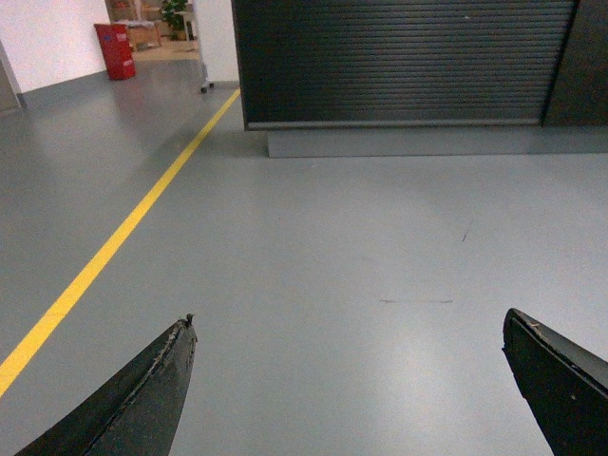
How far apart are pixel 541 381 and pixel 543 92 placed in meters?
1.98

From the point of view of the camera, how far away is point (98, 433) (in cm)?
6.4

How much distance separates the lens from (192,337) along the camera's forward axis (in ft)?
0.33

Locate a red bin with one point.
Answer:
(117,49)

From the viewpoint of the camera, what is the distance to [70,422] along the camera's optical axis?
0.07 meters

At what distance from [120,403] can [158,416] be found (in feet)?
0.04

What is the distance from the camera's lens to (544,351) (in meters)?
0.08

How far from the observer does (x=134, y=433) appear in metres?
0.07

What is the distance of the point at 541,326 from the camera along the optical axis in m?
0.09

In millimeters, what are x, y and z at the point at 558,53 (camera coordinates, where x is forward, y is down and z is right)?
(1596, -773, 1026)

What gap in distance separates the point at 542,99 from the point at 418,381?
1525 millimetres

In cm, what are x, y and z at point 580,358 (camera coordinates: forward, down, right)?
(7.7, 2.5, 5.4)

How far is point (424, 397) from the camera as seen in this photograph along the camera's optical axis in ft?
2.43

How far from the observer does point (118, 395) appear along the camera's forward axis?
0.236ft
